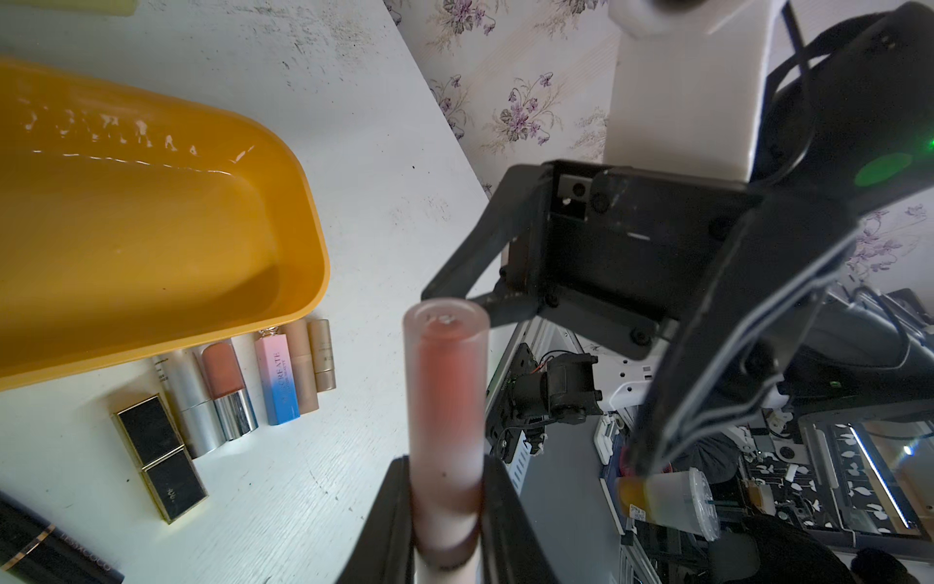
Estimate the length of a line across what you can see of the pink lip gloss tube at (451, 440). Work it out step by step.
Actual span ≈ 1.7 cm
Opposite edges: (409, 440), (483, 440)
Span in pixels = 483 - 409 = 74 px
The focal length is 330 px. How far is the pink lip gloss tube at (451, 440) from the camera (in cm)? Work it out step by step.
Depth = focal length · actual span / span in pixels = 330 · 1.7 / 74 = 7.6 cm
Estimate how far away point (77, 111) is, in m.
0.209
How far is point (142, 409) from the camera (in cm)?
21.2
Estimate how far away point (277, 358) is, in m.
0.281
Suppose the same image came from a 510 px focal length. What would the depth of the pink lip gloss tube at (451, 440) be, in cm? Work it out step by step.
Depth = focal length · actual span / span in pixels = 510 · 1.7 / 74 = 11.7 cm
